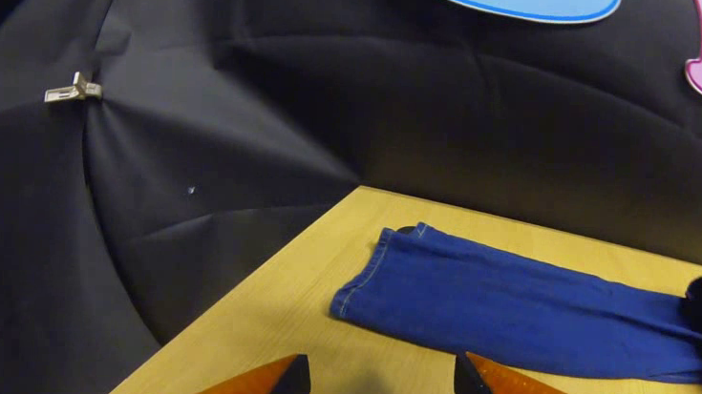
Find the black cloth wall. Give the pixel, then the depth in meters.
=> <309, 120>, 0.493 meters
